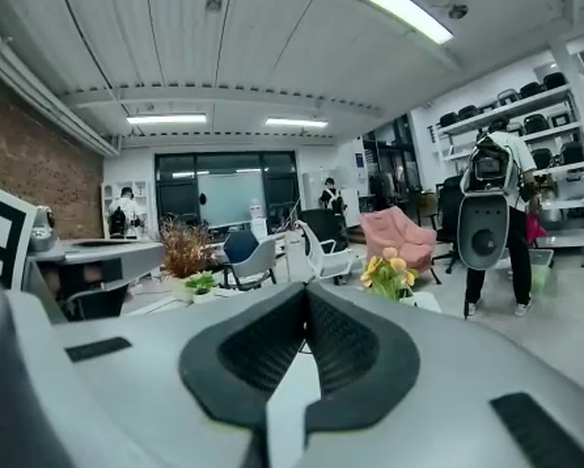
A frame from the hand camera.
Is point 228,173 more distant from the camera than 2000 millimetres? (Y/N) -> Y
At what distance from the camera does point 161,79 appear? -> 179.9 centimetres
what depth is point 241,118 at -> 327.9 centimetres
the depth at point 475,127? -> 183.8 centimetres
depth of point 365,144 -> 447.8 centimetres
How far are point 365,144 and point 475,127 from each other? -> 287.6 centimetres
